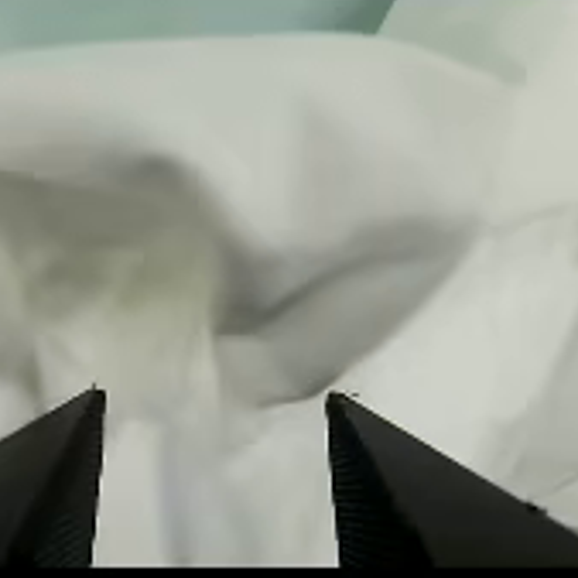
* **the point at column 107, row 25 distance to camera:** 0.184 m
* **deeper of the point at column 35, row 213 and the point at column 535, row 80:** The point at column 535, row 80
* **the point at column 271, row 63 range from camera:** 0.222 m
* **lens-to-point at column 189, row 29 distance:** 0.199 m
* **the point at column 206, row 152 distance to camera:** 0.212 m
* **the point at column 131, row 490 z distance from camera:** 0.241 m
